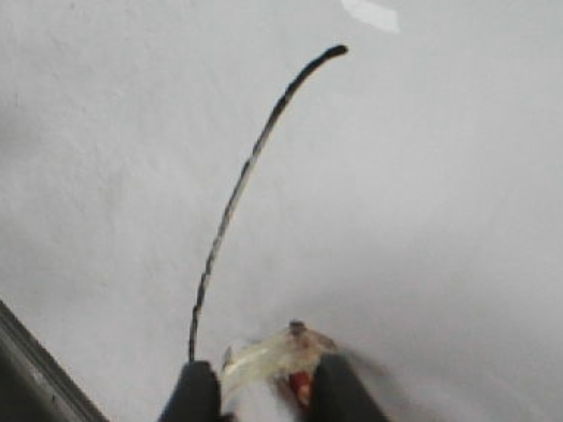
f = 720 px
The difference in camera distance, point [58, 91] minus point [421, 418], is 6.7 cm.
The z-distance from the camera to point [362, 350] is 20.8 cm.
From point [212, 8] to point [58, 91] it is 7.0 cm.
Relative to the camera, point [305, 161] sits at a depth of 21.5 cm.
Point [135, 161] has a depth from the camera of 24.3 cm.
